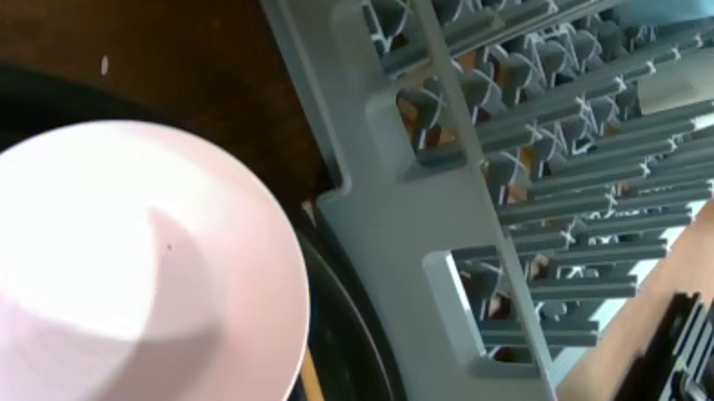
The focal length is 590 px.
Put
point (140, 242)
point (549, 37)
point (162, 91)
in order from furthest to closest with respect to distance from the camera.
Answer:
point (549, 37), point (162, 91), point (140, 242)

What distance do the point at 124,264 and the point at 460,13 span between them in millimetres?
248

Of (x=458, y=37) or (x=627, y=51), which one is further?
(x=627, y=51)

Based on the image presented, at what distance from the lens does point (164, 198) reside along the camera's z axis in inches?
9.23

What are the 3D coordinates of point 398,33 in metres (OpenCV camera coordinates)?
(0.024, -0.090, 0.324)

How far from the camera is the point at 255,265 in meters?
0.236

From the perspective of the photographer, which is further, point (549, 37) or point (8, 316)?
point (549, 37)

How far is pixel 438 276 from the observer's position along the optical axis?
0.851 feet

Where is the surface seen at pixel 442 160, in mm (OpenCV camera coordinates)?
(36, -16, 244)

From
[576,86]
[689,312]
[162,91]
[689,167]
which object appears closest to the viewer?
[162,91]

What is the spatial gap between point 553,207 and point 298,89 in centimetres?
15.7

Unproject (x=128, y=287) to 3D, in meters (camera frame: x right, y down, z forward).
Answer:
(-0.086, 0.033, 0.232)

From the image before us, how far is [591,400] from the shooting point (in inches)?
17.21

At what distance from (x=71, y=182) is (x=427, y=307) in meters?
0.150

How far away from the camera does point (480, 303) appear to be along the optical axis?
1.129ft

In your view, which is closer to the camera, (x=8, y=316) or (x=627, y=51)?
(x=8, y=316)

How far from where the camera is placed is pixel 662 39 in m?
0.542

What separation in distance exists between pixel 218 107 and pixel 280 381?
127 mm

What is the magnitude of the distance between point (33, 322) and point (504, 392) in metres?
0.185

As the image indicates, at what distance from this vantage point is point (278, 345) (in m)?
0.226

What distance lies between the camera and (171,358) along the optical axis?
0.236 meters

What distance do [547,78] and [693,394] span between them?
30.3 cm

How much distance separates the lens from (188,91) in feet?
0.878
